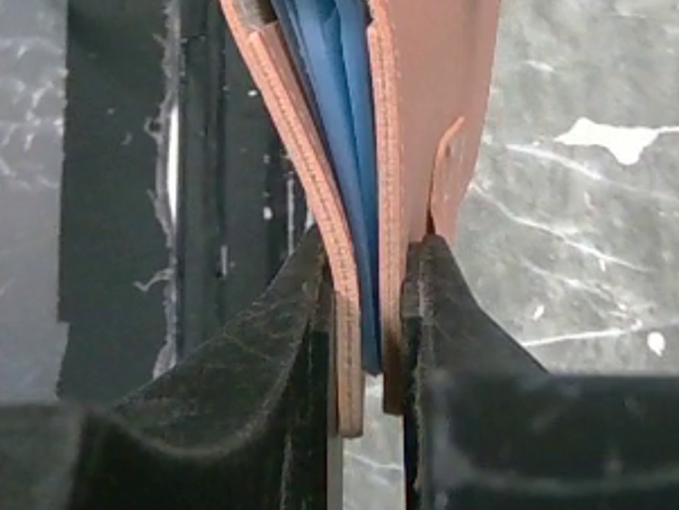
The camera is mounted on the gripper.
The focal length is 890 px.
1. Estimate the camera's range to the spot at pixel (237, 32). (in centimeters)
10.9 cm.
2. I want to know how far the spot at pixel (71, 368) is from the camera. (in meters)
0.399 m.
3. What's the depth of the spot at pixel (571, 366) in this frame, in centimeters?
34.8 cm.
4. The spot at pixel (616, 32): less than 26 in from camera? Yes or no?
Yes.
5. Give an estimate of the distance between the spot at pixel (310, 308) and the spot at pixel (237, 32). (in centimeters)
3.5 cm.
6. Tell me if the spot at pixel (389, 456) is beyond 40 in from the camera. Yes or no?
No.
